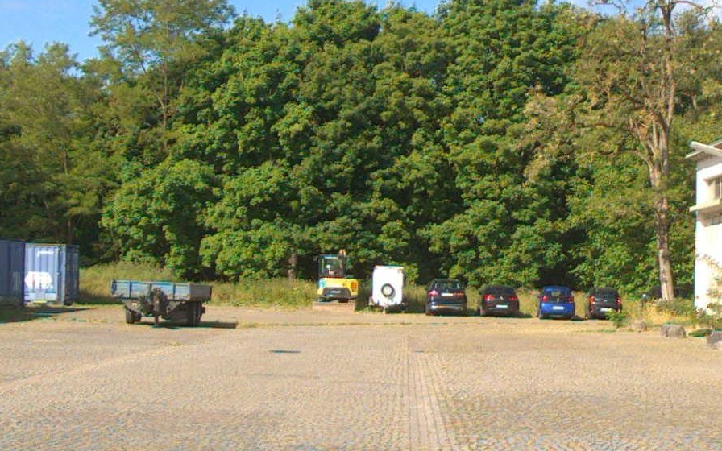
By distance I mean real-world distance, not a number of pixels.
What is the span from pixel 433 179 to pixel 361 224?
16.2 ft

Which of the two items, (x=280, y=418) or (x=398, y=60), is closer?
(x=280, y=418)

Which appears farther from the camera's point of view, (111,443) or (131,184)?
(131,184)

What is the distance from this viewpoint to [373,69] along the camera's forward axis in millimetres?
75282

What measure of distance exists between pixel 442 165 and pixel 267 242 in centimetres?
1107

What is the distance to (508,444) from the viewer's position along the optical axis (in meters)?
12.6

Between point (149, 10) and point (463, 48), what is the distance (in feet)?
58.5

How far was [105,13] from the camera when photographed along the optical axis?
7499cm

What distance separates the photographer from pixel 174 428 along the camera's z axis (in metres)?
13.3

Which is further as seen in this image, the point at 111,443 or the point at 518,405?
the point at 518,405

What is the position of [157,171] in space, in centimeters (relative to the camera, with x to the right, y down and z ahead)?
(-1114, -281, 7259)

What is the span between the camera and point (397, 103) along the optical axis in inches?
2886

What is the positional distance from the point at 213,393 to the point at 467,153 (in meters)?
56.0

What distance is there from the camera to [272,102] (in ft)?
237

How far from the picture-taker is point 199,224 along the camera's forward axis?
73.2m

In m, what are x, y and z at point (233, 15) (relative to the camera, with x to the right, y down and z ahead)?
(-7.61, -12.00, 79.35)

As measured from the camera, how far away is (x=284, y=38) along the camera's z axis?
7502 cm

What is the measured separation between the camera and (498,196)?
237ft

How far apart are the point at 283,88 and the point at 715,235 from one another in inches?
1420

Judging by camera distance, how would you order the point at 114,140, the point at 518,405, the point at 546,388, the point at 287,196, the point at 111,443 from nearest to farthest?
the point at 111,443
the point at 518,405
the point at 546,388
the point at 287,196
the point at 114,140

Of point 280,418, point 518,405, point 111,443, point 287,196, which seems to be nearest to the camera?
point 111,443

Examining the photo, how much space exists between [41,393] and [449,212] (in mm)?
59956

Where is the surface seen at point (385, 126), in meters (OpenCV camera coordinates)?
(1.41, -5.37, 74.87)
